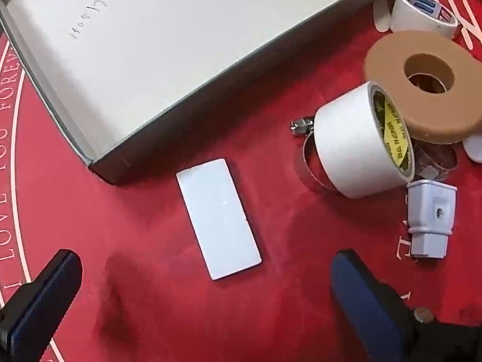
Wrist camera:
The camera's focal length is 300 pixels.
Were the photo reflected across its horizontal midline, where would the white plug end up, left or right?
right
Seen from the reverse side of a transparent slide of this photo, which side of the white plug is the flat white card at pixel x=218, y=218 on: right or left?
right
